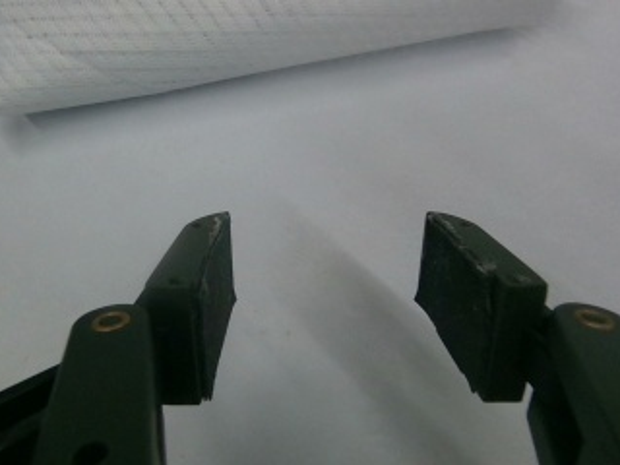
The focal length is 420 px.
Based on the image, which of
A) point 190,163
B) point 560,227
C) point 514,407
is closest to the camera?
point 514,407

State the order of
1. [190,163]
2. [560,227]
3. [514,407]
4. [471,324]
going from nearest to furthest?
[471,324]
[514,407]
[560,227]
[190,163]

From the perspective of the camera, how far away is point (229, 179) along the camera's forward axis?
0.514ft

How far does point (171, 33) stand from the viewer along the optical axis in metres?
0.155

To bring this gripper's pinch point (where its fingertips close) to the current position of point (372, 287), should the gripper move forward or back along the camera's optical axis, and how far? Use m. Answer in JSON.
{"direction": "forward", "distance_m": 0.022}

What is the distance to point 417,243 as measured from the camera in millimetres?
140

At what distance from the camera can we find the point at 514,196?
0.146 meters

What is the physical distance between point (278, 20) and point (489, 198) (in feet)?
0.335

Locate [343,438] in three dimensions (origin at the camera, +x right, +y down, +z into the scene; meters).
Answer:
(0.009, 0.057, 0.115)

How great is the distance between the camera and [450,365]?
0.402 feet

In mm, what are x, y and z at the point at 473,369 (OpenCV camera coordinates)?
(30, 25, 76)

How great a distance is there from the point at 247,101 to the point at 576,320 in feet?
0.473

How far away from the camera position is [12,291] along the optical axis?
14.0 centimetres

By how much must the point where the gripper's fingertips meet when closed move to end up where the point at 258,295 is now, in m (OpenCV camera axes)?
(-0.024, 0.014, 0.023)

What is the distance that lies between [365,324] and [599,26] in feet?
0.547

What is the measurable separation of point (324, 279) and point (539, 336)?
75 mm

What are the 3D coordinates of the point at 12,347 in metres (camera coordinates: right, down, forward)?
(-0.094, 0.037, 0.131)

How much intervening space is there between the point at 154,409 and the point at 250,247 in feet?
0.307

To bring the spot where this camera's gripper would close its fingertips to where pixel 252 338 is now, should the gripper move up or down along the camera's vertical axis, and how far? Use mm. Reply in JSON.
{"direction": "down", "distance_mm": 26}

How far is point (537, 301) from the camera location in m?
0.069

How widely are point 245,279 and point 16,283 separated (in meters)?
0.079

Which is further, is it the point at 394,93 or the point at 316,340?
the point at 394,93

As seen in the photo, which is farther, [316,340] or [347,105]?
[347,105]

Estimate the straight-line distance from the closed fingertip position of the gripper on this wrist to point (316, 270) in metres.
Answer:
0.027

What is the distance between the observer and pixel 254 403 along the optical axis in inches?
4.72

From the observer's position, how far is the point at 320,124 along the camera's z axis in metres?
0.165

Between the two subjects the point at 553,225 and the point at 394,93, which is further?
the point at 394,93
